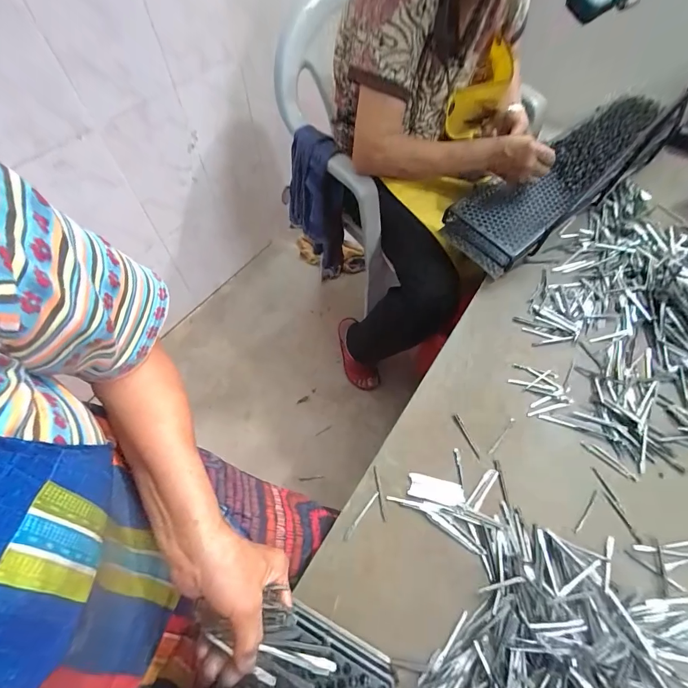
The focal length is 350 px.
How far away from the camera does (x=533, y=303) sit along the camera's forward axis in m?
0.61

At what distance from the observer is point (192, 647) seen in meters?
0.37

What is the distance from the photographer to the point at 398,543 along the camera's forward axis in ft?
1.44

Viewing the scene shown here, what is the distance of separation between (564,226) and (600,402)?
0.35m

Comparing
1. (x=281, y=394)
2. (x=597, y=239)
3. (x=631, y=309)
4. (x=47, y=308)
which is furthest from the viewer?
(x=281, y=394)

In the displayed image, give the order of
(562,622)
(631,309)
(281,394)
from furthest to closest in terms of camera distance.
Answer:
(281,394) → (631,309) → (562,622)

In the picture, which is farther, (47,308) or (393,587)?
(393,587)

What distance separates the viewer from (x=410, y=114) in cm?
62.7

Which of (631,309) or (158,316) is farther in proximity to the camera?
(631,309)

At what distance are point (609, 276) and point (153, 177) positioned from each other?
3.101 feet

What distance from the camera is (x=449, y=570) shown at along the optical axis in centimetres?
42.0

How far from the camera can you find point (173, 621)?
344mm

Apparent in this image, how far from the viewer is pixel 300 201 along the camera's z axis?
0.77m

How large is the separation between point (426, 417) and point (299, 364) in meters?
0.69

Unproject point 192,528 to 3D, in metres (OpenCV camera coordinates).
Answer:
(-0.125, 0.152, 0.293)

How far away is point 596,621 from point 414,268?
0.62 meters

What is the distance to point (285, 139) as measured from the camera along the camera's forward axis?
0.98 metres

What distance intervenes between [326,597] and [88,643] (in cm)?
23.4

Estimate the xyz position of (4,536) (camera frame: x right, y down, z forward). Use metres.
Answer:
(-0.182, 0.103, 0.190)

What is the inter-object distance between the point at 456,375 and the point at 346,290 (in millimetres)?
787

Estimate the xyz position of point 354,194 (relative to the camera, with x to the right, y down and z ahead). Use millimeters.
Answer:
(20, -279, 664)

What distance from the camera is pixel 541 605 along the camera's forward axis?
1.298 feet

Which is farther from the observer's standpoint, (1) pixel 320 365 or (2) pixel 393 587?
(1) pixel 320 365
